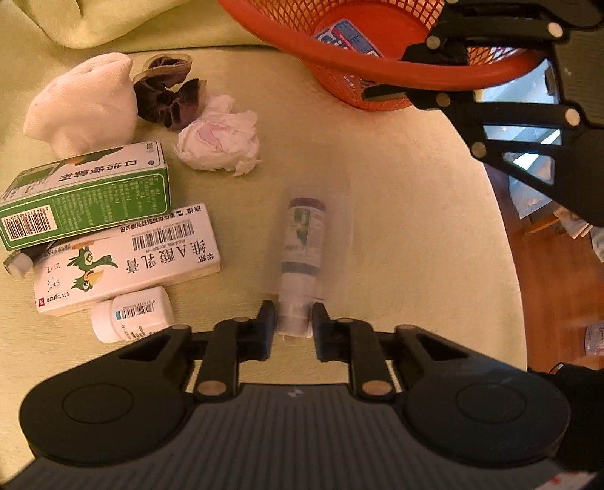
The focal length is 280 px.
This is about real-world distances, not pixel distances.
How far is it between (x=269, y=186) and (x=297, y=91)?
0.390 feet

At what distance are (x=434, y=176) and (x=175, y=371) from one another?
0.878ft

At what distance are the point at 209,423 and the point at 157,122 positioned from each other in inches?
8.98

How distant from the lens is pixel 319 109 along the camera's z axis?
24.7 cm

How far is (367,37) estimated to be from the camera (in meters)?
0.247

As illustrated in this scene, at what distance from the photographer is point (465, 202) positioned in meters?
0.251

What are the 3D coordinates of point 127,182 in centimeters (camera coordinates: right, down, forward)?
(-9.5, -3.1, 13.7)

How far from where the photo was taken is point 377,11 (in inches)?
9.38

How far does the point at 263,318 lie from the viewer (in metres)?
0.116

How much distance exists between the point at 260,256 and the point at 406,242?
0.383 ft

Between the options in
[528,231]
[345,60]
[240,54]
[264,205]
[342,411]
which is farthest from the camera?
[528,231]

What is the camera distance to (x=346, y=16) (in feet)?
0.800

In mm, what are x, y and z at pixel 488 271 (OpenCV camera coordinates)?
(193, 34, 234)

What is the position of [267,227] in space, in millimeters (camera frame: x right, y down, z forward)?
(-20, -6, 190)

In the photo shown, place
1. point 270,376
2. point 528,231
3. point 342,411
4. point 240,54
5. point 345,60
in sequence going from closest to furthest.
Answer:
point 342,411 → point 345,60 → point 270,376 → point 240,54 → point 528,231

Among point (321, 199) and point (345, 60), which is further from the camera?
point (321, 199)

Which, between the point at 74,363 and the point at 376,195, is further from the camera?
the point at 376,195

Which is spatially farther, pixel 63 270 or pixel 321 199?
pixel 321 199

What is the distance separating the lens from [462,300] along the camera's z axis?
215 mm

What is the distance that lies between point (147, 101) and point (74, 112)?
7.0 cm

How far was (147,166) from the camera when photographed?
0.469ft

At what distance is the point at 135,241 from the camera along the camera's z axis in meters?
0.150

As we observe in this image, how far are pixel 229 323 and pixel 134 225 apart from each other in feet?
0.319
